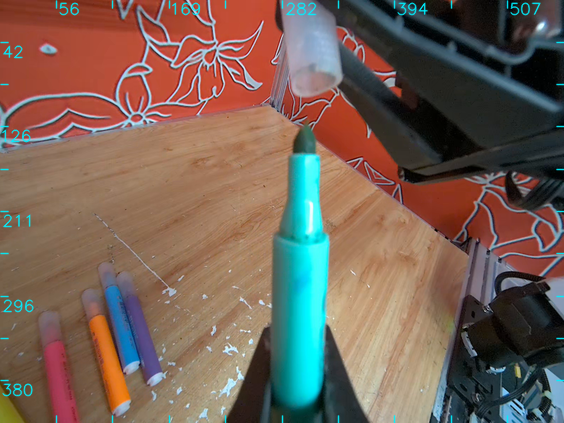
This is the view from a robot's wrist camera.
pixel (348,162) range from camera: 770 millimeters
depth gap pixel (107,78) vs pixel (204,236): 73 millimeters
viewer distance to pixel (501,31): 63 millimeters
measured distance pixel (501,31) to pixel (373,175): 708 millimeters
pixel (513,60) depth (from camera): 57 millimeters
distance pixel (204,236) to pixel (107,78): 364 millimeters
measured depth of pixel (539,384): 374 millimeters
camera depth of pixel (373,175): 732 millimeters
